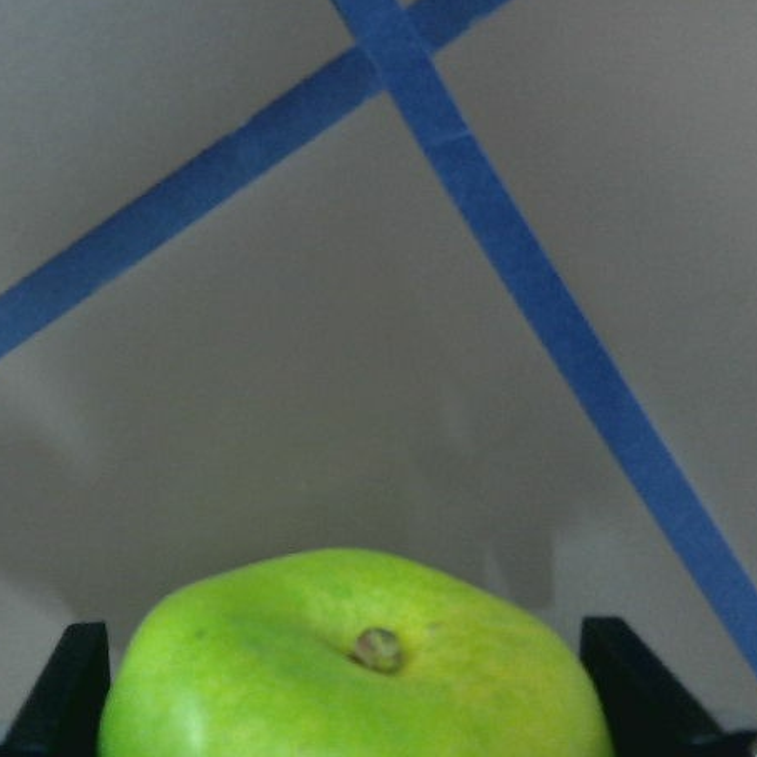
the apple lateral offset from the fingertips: Left: 4 millimeters.
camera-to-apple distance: 124 millimeters.
